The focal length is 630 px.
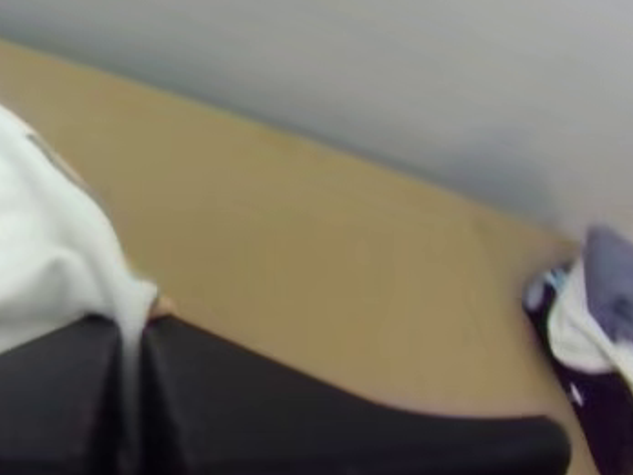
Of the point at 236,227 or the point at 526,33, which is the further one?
the point at 526,33

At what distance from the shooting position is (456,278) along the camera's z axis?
27.72 inches

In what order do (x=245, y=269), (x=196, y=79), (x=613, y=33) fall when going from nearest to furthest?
(x=245, y=269)
(x=196, y=79)
(x=613, y=33)

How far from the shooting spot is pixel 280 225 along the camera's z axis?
56.8cm

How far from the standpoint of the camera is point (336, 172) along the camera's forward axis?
656 millimetres

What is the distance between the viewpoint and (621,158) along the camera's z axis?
3.033ft

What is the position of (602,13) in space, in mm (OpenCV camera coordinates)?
(341, -231, 633)

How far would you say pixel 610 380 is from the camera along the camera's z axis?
0.706m

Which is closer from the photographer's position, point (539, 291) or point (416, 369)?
point (416, 369)

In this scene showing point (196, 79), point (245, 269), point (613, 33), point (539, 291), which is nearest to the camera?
point (245, 269)

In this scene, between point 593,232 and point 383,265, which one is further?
point 593,232

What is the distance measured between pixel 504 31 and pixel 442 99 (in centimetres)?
11.1

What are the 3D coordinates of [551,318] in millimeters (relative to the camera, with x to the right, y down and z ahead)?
(284, 99, 711)

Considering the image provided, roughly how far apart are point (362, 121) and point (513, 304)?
29.4 centimetres

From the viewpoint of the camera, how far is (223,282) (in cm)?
50.0

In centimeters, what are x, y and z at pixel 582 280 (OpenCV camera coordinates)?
(33.1, 5.9, 72.4)

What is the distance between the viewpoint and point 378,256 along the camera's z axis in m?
0.634

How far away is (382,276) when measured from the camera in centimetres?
62.4

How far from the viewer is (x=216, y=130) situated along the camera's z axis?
22.67 inches

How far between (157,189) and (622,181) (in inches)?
32.65

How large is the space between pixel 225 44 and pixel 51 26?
161 mm

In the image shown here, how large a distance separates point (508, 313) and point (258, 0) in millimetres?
465

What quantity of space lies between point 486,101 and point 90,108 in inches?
18.05
